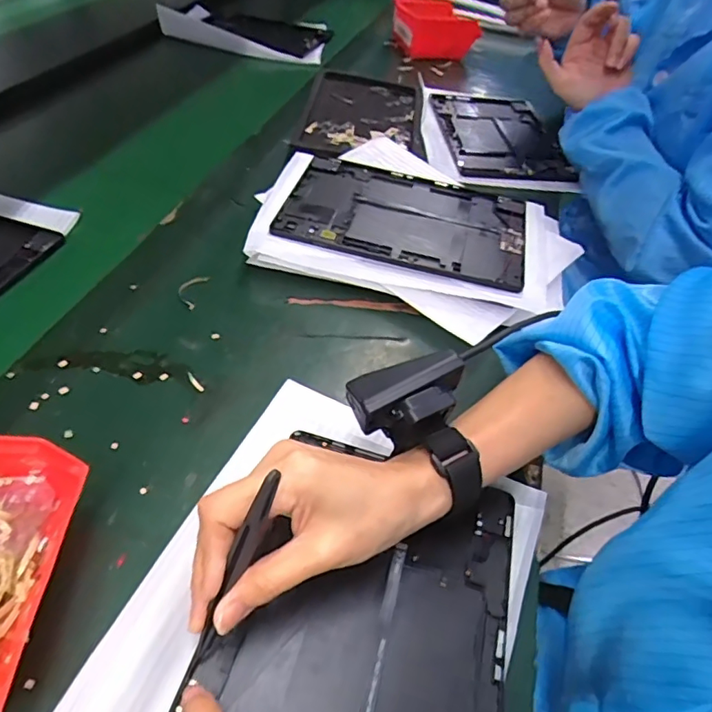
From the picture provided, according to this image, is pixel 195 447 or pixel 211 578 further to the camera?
pixel 195 447

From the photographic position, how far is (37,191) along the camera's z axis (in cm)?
69.6

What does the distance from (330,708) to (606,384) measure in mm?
227

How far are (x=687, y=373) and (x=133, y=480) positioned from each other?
1.067 ft

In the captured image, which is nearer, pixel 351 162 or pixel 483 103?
pixel 351 162

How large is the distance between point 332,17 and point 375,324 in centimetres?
96.2

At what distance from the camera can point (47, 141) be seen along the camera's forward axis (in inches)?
27.66

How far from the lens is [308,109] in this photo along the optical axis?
70.3cm

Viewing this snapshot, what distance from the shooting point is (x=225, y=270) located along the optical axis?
1.589 feet

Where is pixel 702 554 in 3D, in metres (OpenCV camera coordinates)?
(0.145, 0.083, 0.219)

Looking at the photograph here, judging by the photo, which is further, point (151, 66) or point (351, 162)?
point (151, 66)

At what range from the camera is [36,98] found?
2.271ft

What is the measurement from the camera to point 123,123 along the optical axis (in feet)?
2.566

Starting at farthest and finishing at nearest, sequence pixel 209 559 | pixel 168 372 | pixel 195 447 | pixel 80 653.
1. pixel 168 372
2. pixel 195 447
3. pixel 80 653
4. pixel 209 559

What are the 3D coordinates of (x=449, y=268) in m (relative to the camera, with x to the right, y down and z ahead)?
(0.084, -0.079, 0.474)

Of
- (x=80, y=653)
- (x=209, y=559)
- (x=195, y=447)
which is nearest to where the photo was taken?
(x=209, y=559)

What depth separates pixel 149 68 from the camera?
81.1 cm

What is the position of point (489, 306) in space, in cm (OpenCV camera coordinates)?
(11.4, -4.2, 44.7)

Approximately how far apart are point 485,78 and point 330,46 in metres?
0.284

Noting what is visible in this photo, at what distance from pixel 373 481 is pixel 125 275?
0.307 meters

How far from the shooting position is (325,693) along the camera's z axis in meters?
0.261

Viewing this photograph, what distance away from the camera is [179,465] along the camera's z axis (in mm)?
344

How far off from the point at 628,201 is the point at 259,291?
40.7 cm
